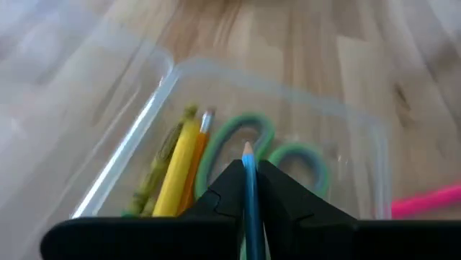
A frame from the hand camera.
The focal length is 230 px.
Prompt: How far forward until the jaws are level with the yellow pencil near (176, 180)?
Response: About 1.4 centimetres

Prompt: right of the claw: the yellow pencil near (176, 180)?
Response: No

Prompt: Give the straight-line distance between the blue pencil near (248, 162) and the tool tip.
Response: About 0.9 centimetres

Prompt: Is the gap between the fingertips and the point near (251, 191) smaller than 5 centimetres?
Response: Yes

